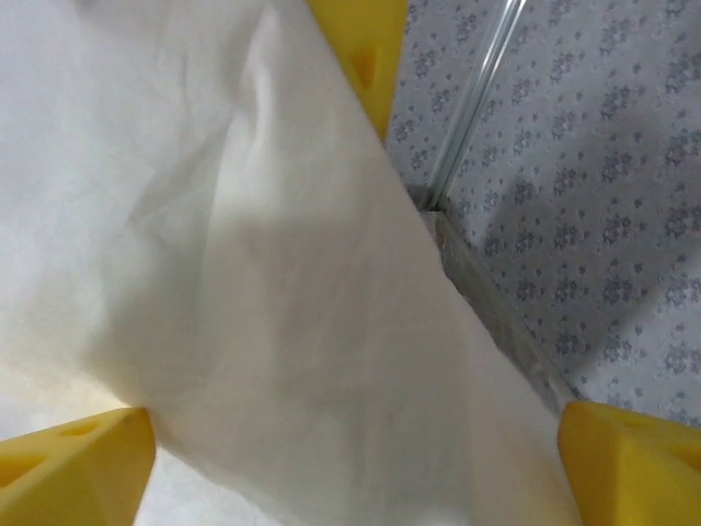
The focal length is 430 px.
Operator: Is it the case that pixel [673, 309] lies farther from the camera than pixel [571, 116]? (yes/no)
Robot: No.
Operator: How far off is pixel [513, 328] from pixel [635, 212]?
Robot: ~27.1 centimetres.
Operator: Say which is more distant from the camera: pixel [479, 52] or pixel [635, 212].
Robot: Pixel [479, 52].
Operator: Find the depth of pixel [513, 328].
Robot: ~74.3 centimetres.
Operator: please estimate depth for pixel [631, 449]
Robot: ~7.1 centimetres.
Operator: Estimate the camera's range to pixel [481, 271].
Robot: ~83.7 centimetres.
